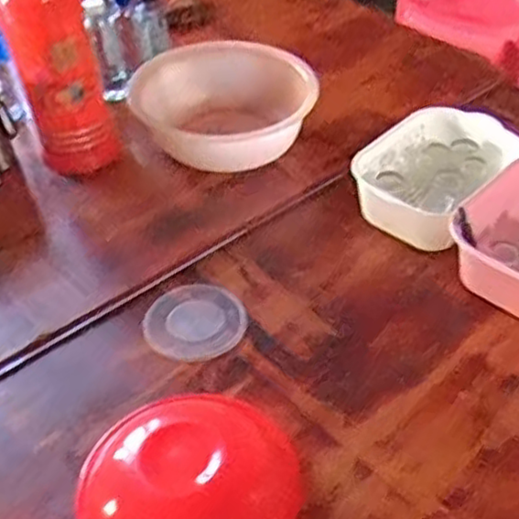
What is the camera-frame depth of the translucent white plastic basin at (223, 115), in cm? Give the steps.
Opposite edges: (127, 101), (318, 101)
Actual size parallel to the image plane ~ 35.1 cm
Size in pixels = 318 - 127 = 191 px
Focal length ~ 700 px
Depth = focal length * actual size / size in pixels = 700 * 35.1 / 191 = 128.6 cm
